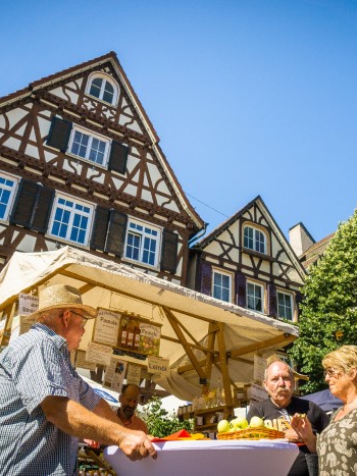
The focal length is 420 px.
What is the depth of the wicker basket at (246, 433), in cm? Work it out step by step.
Edge pixels: (217, 434), (284, 434)
Real size ≈ 30.3 cm
Size in pixels = 284 - 217 = 67 px
Depth = focal length * real size / size in pixels = 420 * 30.3 / 67 = 189.9 cm
